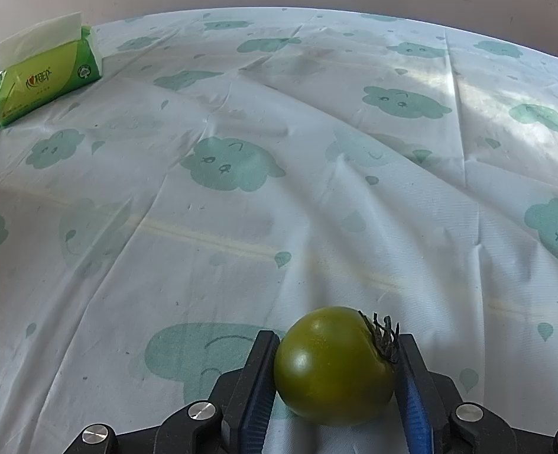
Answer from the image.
1. Taking 20 centimetres as the threshold, is the point at column 532, row 238 beyond it from the camera?
No
2. Give the 3D distance separating the point at column 497, row 206 and the point at column 334, row 254. In cm, please.
9.2 centimetres
3. Tell me by how much the point at column 157, row 242 is farther from the camera than the point at column 461, row 283. In cm, please.
3.4 centimetres
